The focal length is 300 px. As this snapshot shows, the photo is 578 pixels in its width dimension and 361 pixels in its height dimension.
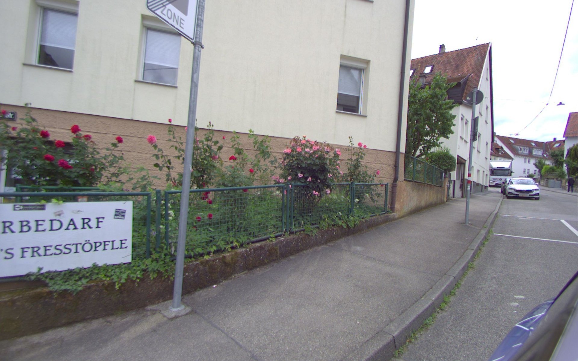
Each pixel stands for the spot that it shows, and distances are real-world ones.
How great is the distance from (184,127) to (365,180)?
4.36 m

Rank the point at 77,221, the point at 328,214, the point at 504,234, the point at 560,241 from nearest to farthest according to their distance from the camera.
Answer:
1. the point at 77,221
2. the point at 328,214
3. the point at 560,241
4. the point at 504,234

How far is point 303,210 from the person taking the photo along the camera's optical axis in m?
5.45

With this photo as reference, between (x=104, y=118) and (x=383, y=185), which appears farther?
(x=383, y=185)

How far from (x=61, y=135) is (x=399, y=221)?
8.01 metres

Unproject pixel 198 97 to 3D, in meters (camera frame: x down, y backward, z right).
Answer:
(-0.80, -3.13, -0.91)

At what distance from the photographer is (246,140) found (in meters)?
7.26

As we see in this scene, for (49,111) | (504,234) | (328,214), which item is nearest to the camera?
(328,214)

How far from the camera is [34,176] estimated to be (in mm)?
4438

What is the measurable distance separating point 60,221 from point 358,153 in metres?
6.24

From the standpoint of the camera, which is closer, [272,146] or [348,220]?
[348,220]

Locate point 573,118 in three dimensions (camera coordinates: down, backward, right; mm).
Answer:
(-8967, -47660, 45980)

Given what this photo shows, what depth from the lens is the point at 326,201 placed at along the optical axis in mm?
5912

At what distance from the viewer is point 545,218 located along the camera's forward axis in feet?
34.4

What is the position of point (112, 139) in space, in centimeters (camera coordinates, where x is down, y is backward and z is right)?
(-80, -659, -382)

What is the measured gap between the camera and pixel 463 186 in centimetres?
2076

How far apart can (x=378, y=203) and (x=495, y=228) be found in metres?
3.47

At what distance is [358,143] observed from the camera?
7960 millimetres

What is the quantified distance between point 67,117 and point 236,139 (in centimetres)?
374

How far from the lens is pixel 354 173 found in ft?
23.3

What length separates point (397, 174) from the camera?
805 cm

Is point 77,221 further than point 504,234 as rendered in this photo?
No

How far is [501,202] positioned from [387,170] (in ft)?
39.8
